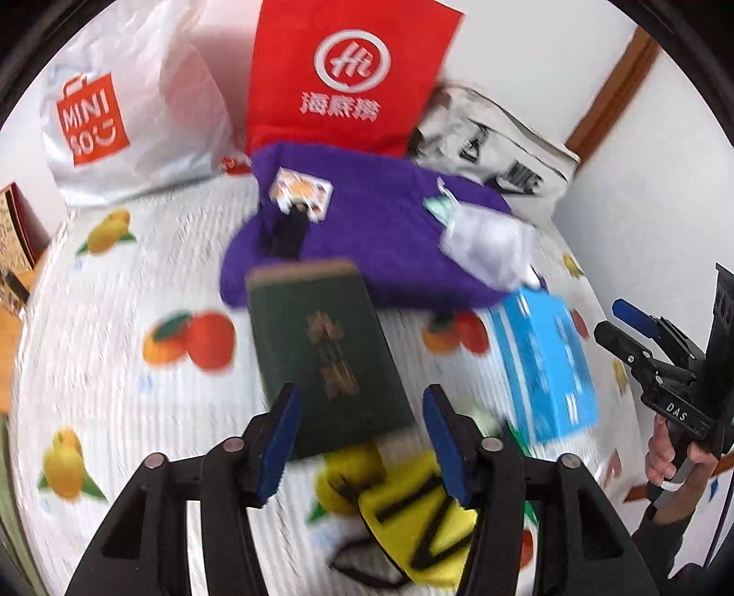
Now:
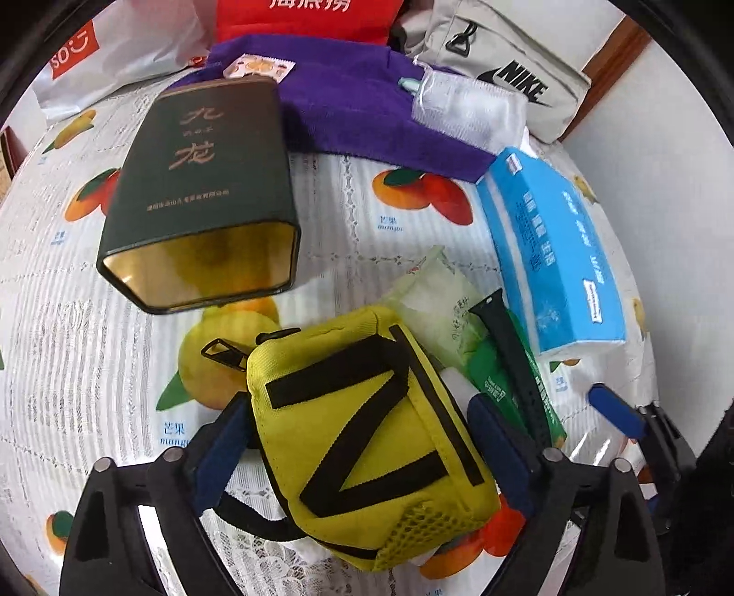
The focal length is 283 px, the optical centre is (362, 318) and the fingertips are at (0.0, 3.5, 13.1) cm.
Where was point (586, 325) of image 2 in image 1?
[567, 426]
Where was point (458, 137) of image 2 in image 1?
[479, 276]
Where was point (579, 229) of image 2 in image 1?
[566, 352]
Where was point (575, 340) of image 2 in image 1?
[559, 437]
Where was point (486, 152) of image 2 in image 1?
[501, 290]
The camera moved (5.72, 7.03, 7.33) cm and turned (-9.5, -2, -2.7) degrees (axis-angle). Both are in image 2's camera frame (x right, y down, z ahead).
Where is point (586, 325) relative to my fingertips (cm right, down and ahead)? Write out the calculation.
Match in image 1: (567, 426)
Lens distortion: too large to triangulate
Estimated depth ≈ 12.3 cm
Right of the camera ≈ 12.8 cm
Down from the camera ≈ 0.4 cm
From the fingertips = (right, down, depth) - fingertips = (12.8, 0.4, 12.3) - (0.0, 3.5, 13.1) = (12.8, -3.1, -0.8) cm
Between the fingers? no
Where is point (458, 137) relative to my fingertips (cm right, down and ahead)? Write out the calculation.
Match in image 1: (479, 276)
Lens distortion: too large to triangulate
Estimated depth ≈ 21.1 cm
Right of the camera ≈ 8.9 cm
Down from the camera ≈ -16.7 cm
From the fingertips = (right, down, depth) - fingertips = (8.9, -16.7, 21.1) - (0.0, 3.5, 13.1) = (8.9, -20.2, 8.0) cm
Between the fingers? no
